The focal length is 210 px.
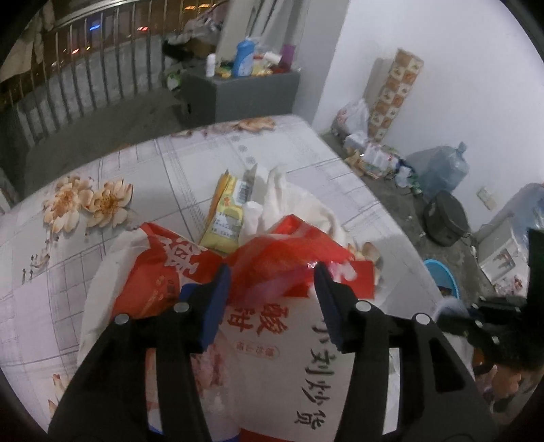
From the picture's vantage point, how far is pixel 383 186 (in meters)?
1.096

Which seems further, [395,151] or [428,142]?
[395,151]

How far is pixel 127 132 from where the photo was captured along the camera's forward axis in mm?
1088

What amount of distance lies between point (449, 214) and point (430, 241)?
0.633 feet

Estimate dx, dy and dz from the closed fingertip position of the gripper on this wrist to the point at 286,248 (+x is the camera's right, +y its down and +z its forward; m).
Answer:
(0.008, -0.015, 0.000)

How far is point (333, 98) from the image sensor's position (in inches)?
44.33

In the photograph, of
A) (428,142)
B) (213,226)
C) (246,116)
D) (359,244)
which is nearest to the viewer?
(213,226)

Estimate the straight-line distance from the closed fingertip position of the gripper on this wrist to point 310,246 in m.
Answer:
0.029

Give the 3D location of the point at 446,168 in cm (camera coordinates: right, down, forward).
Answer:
(105.6, -29.1, 92.3)

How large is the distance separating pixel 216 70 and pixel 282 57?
14.56 inches

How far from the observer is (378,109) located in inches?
46.35

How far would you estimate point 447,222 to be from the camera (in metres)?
0.773

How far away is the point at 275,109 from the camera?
103.9 cm

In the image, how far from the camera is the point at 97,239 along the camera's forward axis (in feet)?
0.533

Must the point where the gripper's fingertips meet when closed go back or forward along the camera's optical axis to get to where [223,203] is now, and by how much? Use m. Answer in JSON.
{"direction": "forward", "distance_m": 0.075}

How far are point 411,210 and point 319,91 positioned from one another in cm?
87.9

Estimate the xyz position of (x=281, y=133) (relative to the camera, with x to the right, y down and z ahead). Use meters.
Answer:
(0.012, -0.134, 0.318)

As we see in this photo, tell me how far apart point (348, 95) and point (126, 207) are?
1451mm

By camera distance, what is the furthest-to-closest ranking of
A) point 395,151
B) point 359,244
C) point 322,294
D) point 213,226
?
point 395,151, point 359,244, point 213,226, point 322,294

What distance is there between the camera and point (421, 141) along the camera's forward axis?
1148 mm

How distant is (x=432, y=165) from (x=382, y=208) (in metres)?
1.193

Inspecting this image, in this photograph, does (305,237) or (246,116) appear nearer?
(305,237)

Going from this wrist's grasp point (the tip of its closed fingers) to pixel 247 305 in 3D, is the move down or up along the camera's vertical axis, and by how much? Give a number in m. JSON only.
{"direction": "down", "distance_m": 0.024}

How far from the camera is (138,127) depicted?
1128 millimetres

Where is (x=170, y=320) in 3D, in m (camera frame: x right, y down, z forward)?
(-0.038, 0.039, 0.063)

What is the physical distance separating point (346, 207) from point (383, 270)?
0.092 metres

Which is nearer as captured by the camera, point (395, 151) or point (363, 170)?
point (363, 170)
